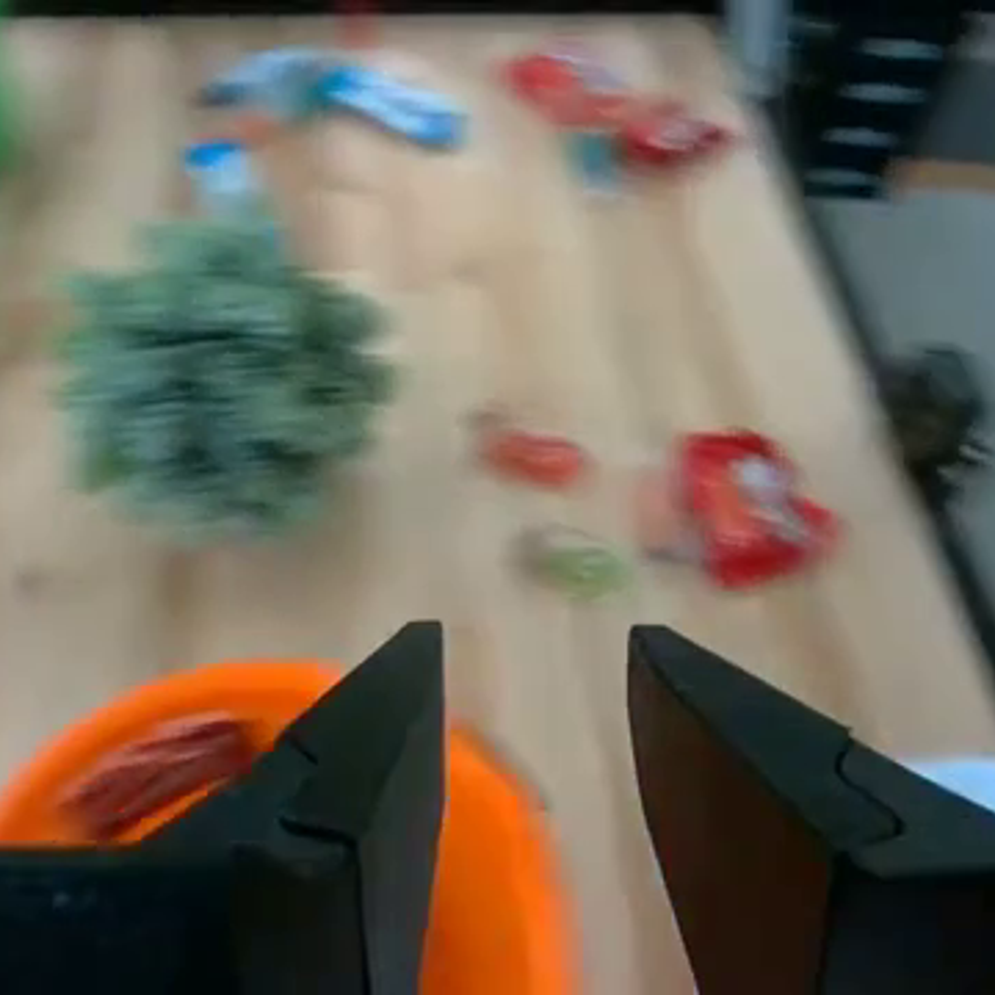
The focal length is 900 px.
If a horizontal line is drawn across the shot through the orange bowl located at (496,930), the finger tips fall above it.
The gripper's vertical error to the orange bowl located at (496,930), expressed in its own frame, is 14.7 cm down.
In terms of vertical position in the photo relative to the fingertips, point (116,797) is further down.
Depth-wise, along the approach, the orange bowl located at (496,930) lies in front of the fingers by 10.4 cm.
